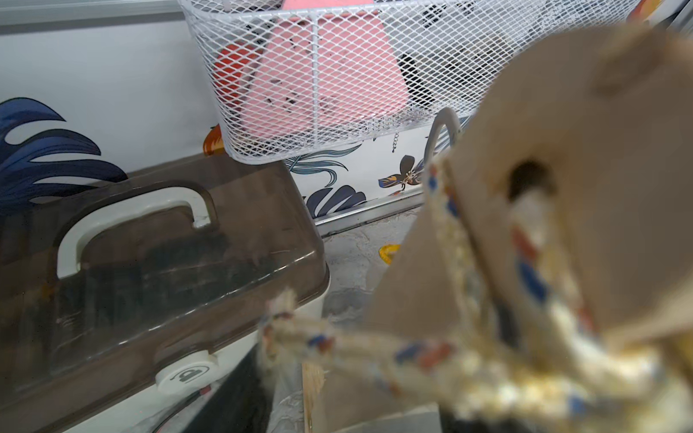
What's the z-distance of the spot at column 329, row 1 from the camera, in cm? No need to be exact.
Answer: 20 cm
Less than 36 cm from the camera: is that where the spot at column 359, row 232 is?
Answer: Nope
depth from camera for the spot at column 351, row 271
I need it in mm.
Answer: 508 mm
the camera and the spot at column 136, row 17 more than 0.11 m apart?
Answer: Yep
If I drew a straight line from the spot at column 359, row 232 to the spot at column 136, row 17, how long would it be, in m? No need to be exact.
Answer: 0.41 m
